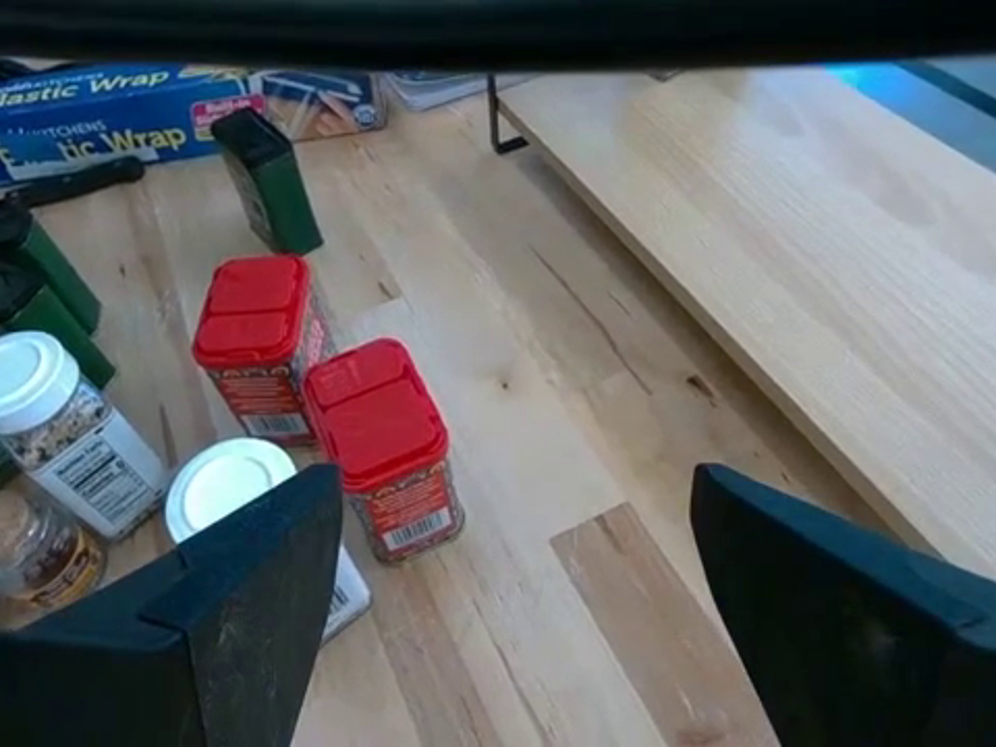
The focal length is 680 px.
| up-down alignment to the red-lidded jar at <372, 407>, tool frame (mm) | 49 down |
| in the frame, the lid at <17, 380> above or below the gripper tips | above |
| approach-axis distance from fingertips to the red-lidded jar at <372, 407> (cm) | 15.1 |
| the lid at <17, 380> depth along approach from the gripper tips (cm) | 14.8 |
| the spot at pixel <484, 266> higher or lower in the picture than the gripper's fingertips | higher |
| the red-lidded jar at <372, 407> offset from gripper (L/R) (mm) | 45 left |
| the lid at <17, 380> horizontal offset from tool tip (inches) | 7.2 left |
